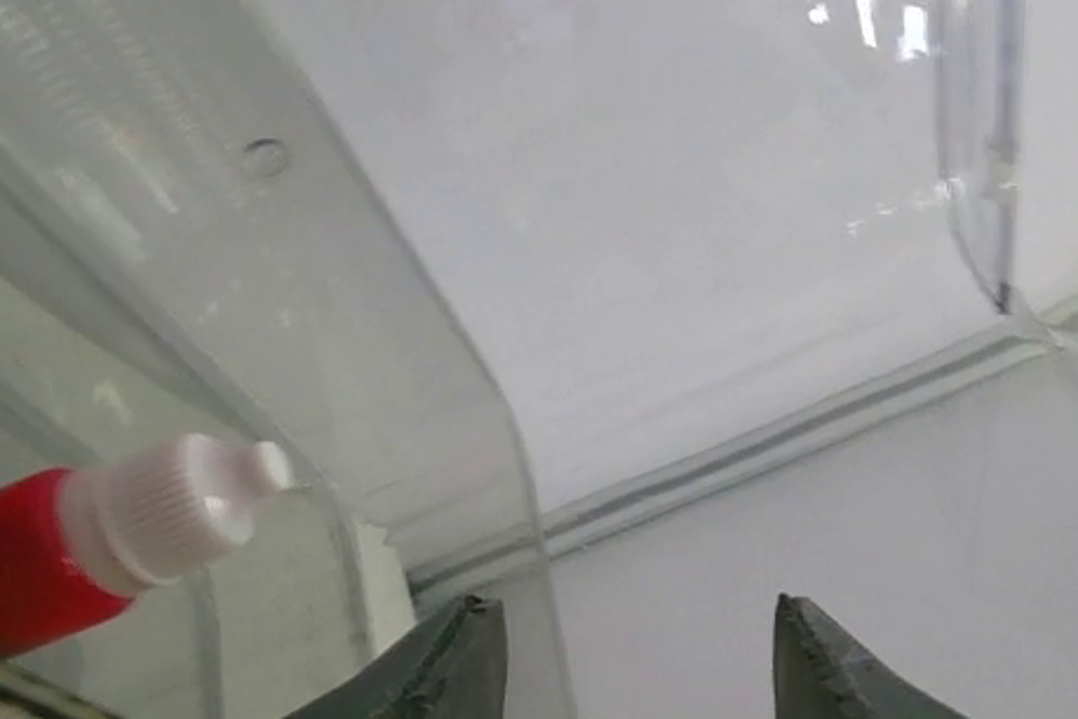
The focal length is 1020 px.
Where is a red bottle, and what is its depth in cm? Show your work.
Location: (34, 562)
Edges: (35, 476), (97, 623)
Size in the image = √((97 − 35)² + (623 − 476)²) = 160 px
Real size ≈ 2.0 cm
Depth = focal length × real size / size in the image = 1020 × 2.0 / 160 = 12.8 cm
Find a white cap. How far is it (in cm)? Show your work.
Location: (158, 511)
Edges: (159, 445), (199, 566)
Size in the image = √((199 − 159)² + (566 − 445)²) = 127 px
Real size ≈ 1.5 cm
Depth = focal length × real size / size in the image = 1020 × 1.5 / 127 = 12.0 cm
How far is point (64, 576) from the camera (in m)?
0.12
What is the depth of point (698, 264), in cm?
53.5
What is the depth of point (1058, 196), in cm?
64.8
